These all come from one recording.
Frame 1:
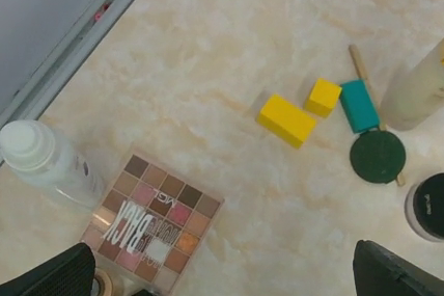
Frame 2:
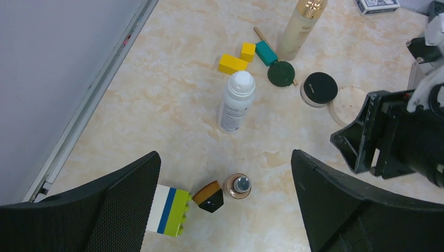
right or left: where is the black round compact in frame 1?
right
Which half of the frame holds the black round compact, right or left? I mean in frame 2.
right
